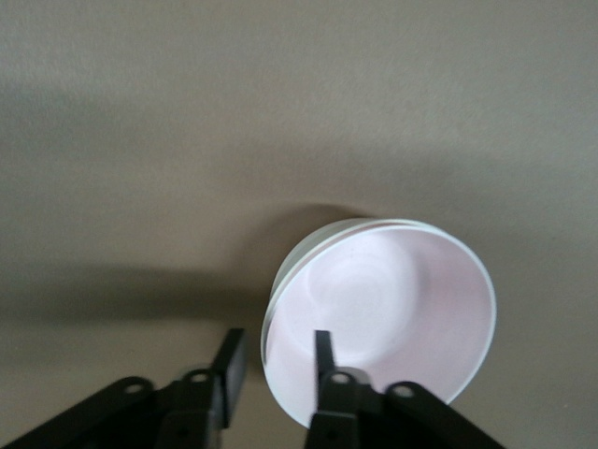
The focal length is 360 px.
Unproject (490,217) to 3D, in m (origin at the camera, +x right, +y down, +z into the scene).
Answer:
(0.115, -0.007, 0.220)

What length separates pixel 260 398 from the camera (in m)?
0.22

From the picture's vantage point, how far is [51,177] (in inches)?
6.52

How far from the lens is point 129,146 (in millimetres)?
169

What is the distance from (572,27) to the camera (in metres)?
0.20

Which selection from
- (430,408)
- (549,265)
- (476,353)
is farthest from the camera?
(549,265)

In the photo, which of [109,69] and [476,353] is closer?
[109,69]

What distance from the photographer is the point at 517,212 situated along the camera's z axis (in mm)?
223

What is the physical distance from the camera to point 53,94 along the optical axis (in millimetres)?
157

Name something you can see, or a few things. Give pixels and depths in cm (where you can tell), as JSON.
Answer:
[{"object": "white bowl", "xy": [280, 281]}, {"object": "pink bowl", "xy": [388, 323], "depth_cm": 21.6}]

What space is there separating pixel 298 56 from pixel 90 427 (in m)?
0.17

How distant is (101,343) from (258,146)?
5.23 inches

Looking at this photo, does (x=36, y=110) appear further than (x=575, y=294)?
No

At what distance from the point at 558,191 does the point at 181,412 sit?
244 mm

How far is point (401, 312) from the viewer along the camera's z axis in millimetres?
214

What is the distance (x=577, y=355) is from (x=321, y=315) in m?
0.21

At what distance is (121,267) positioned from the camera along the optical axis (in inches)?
7.18

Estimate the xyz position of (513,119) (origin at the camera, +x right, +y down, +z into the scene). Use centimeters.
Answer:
(12.1, -6.3, 20.6)
